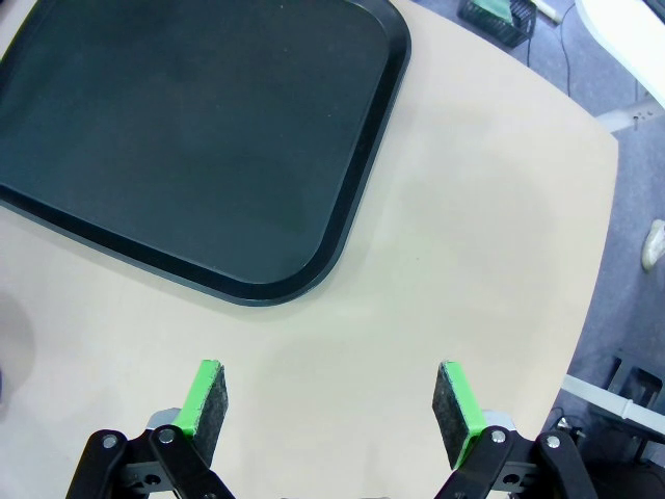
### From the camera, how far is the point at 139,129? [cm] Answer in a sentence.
It's 23.8 centimeters away.

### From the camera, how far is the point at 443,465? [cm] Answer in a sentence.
It's 28.4 centimeters away.

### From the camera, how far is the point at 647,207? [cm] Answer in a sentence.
It's 138.3 centimeters away.

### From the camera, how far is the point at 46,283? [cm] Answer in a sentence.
It's 23.1 centimeters away.

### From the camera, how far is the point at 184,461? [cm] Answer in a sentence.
It's 7.9 centimeters away.

